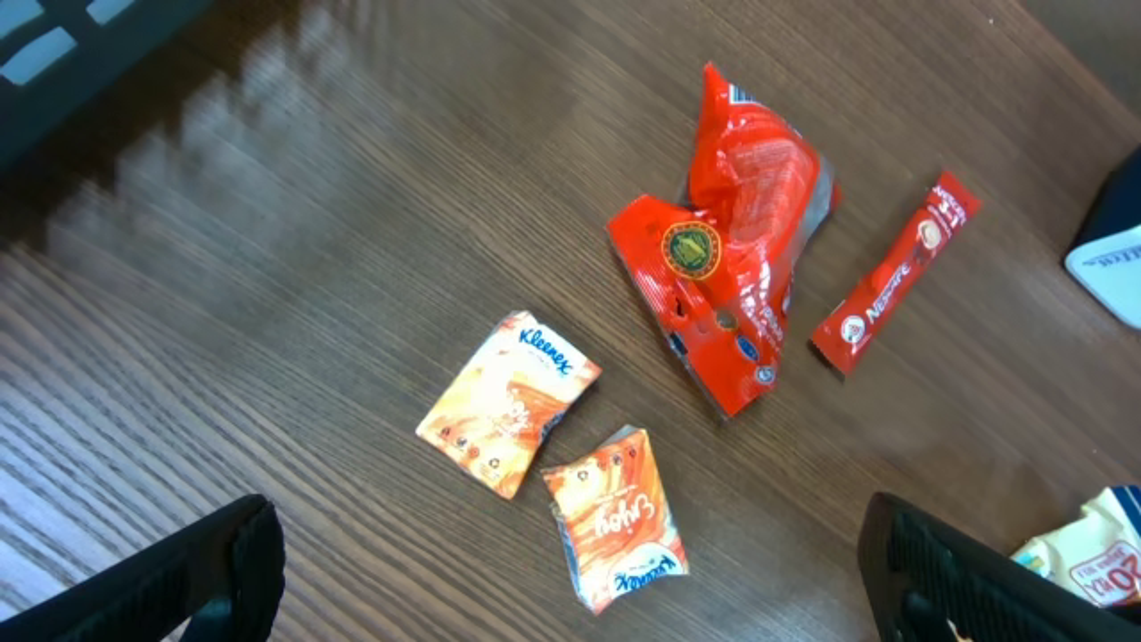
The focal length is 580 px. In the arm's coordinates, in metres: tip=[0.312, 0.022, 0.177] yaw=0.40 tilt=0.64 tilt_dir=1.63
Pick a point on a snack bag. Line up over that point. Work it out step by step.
Snack bag: pixel (525, 377)
Spot straight below the gripper: (479, 450)
Offset right in the picture ≈ 0.019 m
Offset up in the picture ≈ 0.032 m
Picture right, in the arm's axes = (cos(yaw), sin(yaw)) = (cos(0.40), sin(0.40)) = (0.921, 0.389)
Picture up, in the arm's axes = (-sin(yaw), cos(yaw)) = (-0.389, 0.921)
Move = offset right × picture right + offset up × picture up = 0.019 × (0.921, 0.389) + 0.032 × (-0.389, 0.921) = (0.005, 0.037) m
Target = tip + move = (0.312, 0.022) + (0.005, 0.037) = (0.317, 0.059) m
Length of the move = √(0.005² + 0.037²) = 0.037 m
Lined up already (within 0.02 m)? 0.037 ≥ 0.02, so no
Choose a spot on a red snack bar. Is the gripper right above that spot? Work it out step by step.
Red snack bar: pixel (845, 332)
Spot straight below the gripper: (479, 450)
Offset right in the picture ≈ 0.204 m
Offset up in the picture ≈ 0.060 m
Picture right, in the arm's axes = (cos(yaw), sin(yaw)) = (cos(0.40), sin(0.40)) = (0.921, 0.389)
Picture up, in the arm's axes = (-sin(yaw), cos(yaw)) = (-0.389, 0.921)
Move = offset right × picture right + offset up × picture up = 0.204 × (0.921, 0.389) + 0.060 × (-0.389, 0.921) = (0.165, 0.135) m
Target = tip + move = (0.312, 0.022) + (0.165, 0.135) = (0.477, 0.157) m
Length of the move = √(0.165² + 0.135²) = 0.213 m
Lined up (within 0.02 m)? 0.213 ≥ 0.02, so no
